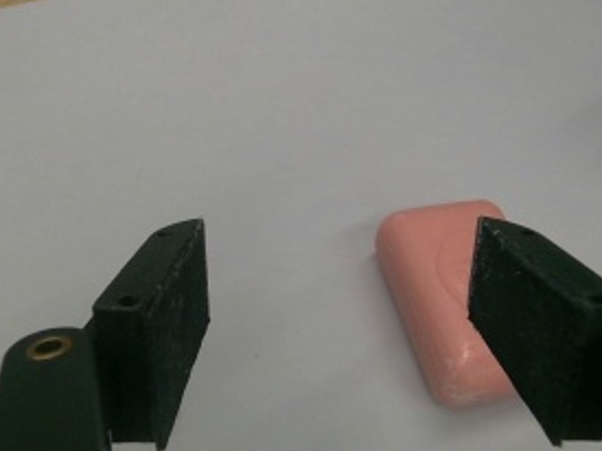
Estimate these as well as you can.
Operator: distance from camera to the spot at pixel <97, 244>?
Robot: 20.9 cm
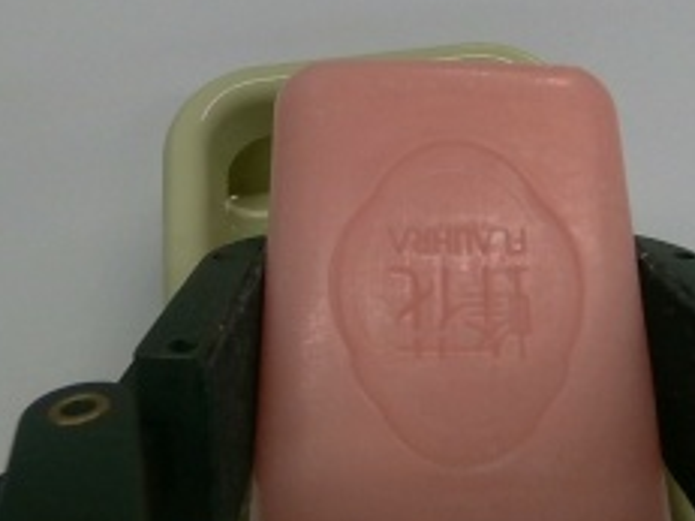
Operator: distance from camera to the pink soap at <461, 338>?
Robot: 8.0 cm
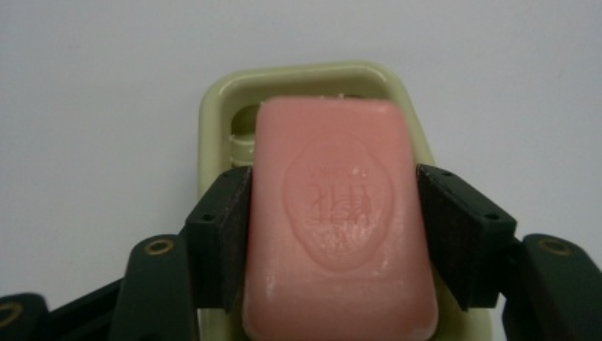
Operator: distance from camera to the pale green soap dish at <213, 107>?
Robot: 12.3 cm
